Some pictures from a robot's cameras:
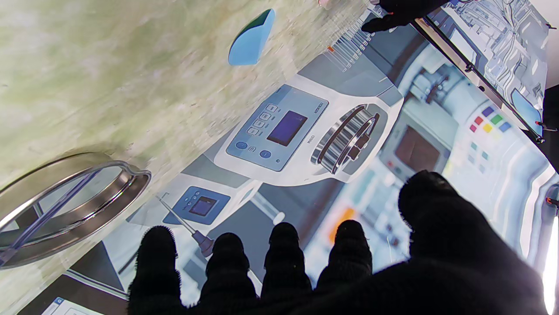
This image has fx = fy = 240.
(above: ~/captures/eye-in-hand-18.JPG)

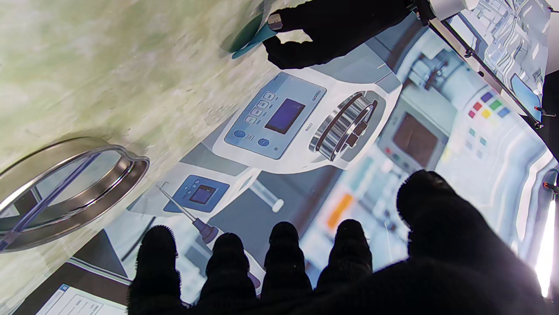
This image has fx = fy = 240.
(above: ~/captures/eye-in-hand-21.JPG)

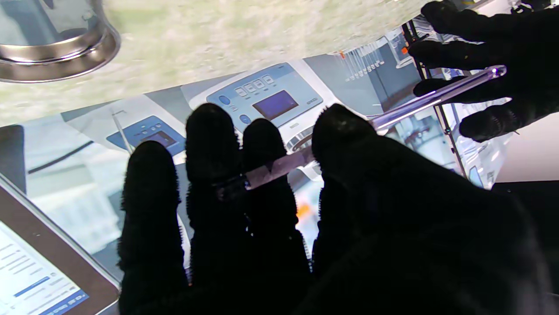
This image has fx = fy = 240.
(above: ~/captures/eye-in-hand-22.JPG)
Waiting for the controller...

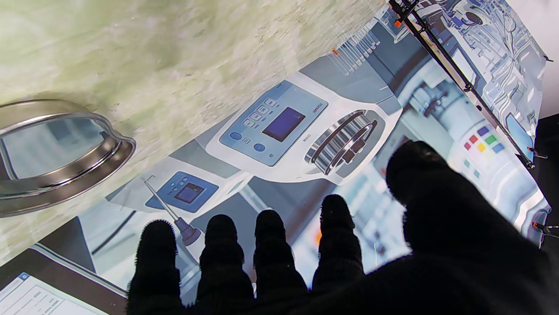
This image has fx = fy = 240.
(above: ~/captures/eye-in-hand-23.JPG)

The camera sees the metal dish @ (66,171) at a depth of 26 centimetres.
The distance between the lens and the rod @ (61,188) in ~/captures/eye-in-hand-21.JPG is 20 centimetres.
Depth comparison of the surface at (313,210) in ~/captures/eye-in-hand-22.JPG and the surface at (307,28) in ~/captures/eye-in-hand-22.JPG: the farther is the surface at (313,210) in ~/captures/eye-in-hand-22.JPG.
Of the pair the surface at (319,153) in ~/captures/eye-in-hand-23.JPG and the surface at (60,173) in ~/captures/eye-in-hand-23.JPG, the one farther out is the surface at (319,153) in ~/captures/eye-in-hand-23.JPG.
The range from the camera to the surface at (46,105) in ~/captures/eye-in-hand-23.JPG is 16 centimetres.
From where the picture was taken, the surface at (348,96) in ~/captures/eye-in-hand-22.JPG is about 90 centimetres away.
